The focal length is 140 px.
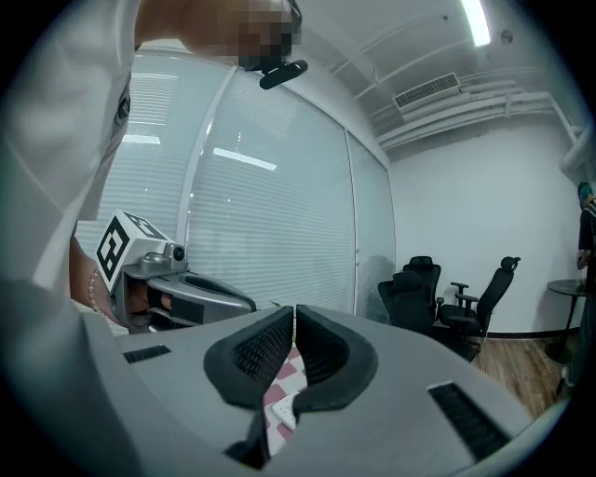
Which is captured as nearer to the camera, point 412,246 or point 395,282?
point 395,282

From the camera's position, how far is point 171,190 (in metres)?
0.422

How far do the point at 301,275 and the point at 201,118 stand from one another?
3.147ft

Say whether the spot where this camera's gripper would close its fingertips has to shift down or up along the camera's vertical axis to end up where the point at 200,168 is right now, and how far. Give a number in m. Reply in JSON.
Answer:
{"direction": "up", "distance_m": 0.336}

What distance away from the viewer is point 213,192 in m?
0.522

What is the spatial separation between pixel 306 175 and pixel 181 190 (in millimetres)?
690

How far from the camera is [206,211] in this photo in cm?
49.9

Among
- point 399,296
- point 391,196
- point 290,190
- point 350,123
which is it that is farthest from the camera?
point 391,196

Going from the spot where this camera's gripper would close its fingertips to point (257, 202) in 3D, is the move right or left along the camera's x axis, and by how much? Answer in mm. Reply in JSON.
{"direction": "left", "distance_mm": 184}

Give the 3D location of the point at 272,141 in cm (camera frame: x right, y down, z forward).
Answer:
(-15.0, -55.1, 72.6)

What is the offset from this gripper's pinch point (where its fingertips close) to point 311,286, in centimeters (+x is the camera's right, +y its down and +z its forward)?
(8.4, 24.0, 67.0)

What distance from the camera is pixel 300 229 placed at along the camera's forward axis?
0.773 metres

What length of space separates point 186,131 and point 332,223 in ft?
3.210

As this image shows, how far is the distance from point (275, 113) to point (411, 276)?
5.593ft

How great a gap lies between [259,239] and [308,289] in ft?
1.289

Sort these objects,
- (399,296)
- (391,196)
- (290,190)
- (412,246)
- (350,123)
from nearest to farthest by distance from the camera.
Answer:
(290,190)
(399,296)
(350,123)
(412,246)
(391,196)

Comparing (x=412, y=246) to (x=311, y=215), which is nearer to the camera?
(x=311, y=215)

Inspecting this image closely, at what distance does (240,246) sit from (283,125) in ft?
2.695

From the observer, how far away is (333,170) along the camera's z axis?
3.446 feet

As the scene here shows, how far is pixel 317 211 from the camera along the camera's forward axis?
87.3 centimetres

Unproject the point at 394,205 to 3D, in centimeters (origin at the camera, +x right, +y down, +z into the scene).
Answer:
(149.8, -46.7, 191.9)

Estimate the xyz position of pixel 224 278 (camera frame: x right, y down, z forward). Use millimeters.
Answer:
(-292, 171, 513)

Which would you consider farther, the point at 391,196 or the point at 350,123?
the point at 391,196

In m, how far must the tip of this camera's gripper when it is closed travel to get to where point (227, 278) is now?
0.512

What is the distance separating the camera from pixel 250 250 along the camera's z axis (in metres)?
0.595

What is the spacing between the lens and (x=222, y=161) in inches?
21.64

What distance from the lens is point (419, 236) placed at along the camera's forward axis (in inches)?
63.86
